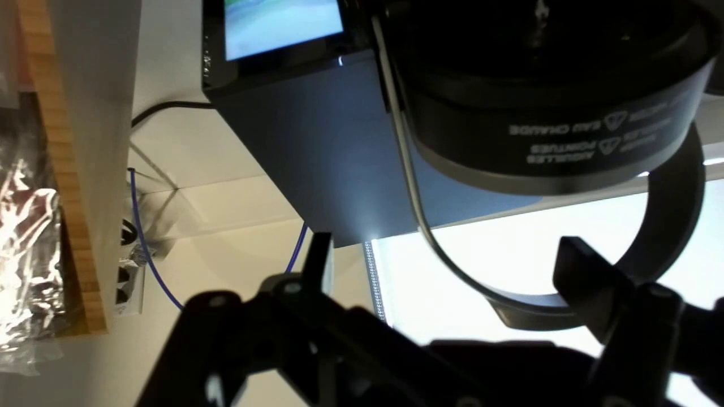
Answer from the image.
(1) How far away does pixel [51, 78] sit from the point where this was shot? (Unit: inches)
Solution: 5.7 inches
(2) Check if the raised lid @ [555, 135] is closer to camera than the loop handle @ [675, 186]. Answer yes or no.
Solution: yes
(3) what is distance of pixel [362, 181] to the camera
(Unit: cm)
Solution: 28.1 centimeters
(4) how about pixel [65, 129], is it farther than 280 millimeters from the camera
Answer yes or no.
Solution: no
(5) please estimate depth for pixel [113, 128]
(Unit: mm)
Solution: 230 millimeters
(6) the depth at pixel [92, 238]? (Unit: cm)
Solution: 18.7 centimeters
